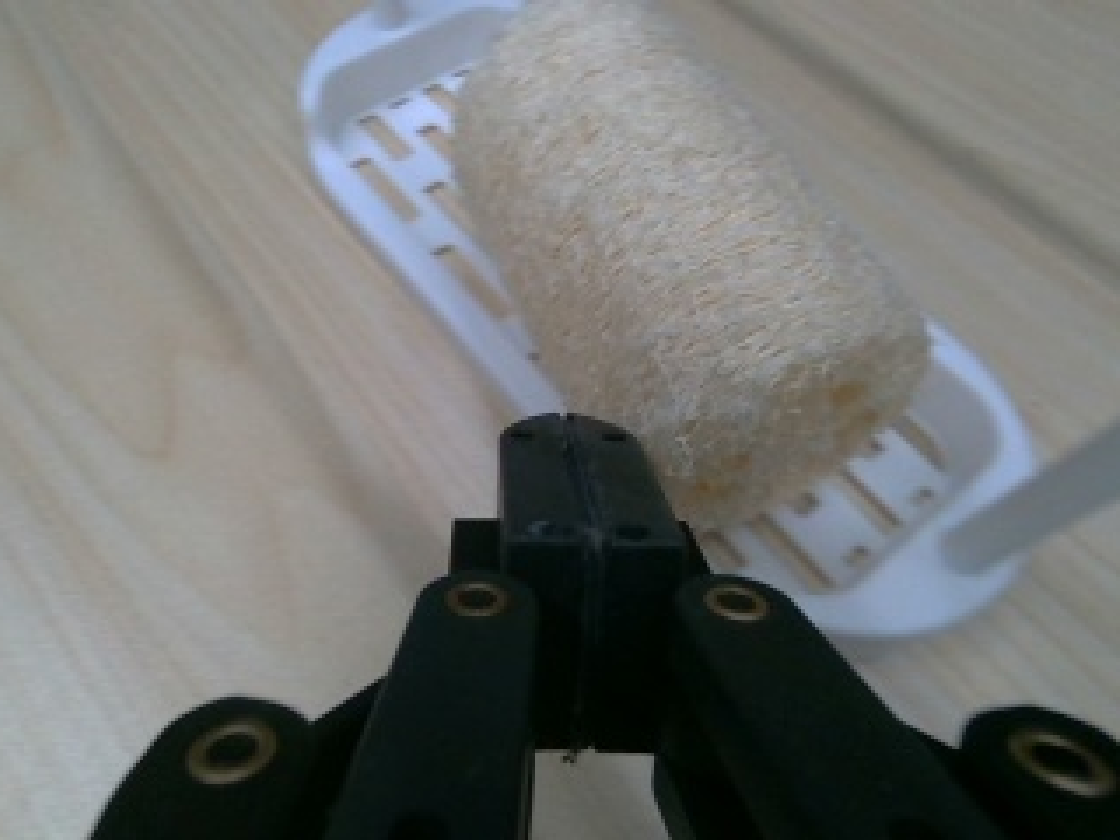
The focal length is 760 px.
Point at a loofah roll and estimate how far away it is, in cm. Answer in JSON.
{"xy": [726, 327], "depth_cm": 10.1}
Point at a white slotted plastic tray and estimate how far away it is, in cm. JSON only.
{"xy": [848, 547], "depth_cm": 13.0}
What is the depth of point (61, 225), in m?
0.16
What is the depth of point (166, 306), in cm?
15.3
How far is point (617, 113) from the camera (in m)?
0.11
